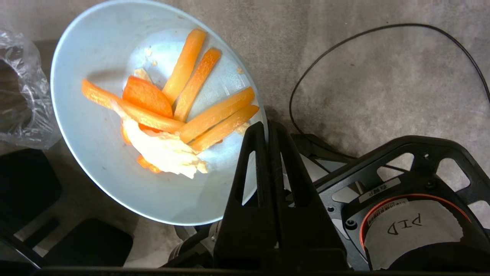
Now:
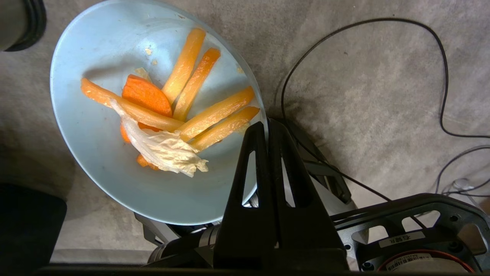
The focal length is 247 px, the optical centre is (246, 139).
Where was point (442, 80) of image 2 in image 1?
[475, 73]
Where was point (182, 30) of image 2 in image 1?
moved
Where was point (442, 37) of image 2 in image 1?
[450, 31]
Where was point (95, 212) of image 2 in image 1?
[155, 253]
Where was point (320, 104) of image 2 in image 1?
[343, 118]
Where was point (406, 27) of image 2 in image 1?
[405, 30]
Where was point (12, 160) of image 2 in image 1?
[98, 197]
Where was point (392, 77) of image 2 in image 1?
[411, 79]
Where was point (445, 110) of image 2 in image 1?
out of view
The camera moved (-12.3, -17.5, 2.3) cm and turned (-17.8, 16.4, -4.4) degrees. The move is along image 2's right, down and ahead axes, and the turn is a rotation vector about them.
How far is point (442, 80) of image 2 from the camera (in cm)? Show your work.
In image 1: (475, 73)
Lens distortion: small
Without the rotation = (475, 73) rotated by (17.8, -16.4, 4.4) degrees = (392, 19)
Disparity in y = 19 - 80 = -61 px
Pixels from centre = 19 - 139 = -120 px
Depth = (focal length * move down - pixels from centre * move ahead) / disparity = (247 * (-17.5) - (-120) * 2.3) / (-61) = (-4322.5 - (-276)) / (-61) = -4046.5 / (-61) = 66.3 cm
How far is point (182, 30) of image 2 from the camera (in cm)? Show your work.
In image 1: it moved, so can't triangulate
Depth by eye: about 14.0 cm
